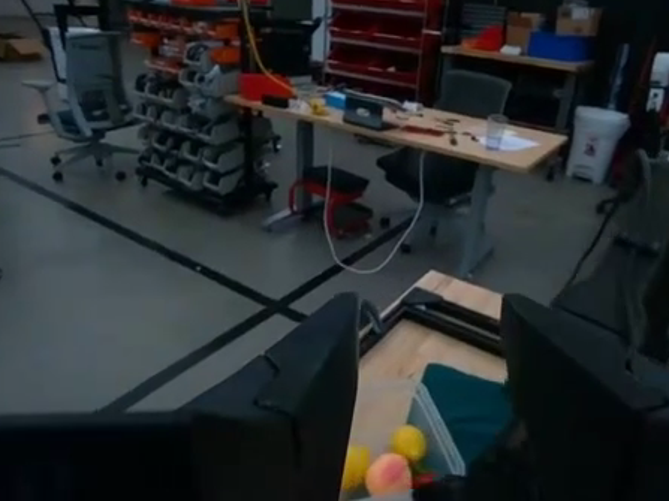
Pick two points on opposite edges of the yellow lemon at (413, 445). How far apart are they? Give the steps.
True span ≈ 4.5 cm
Endpoints: (394, 432), (425, 453)
Span in the image = √((425 - 394)² + (453 - 432)²) = 37 px
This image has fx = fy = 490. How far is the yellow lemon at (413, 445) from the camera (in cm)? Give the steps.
Distance from the camera = focal length × true span / span in the image = 490 × 4.5 / 37 = 59.6 cm
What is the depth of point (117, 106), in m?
3.87
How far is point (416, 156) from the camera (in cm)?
326.9
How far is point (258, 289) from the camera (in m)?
2.68
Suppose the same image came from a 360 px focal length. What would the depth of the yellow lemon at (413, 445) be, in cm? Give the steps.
Distance from the camera = focal length × true span / span in the image = 360 × 4.5 / 37 = 43.8 cm
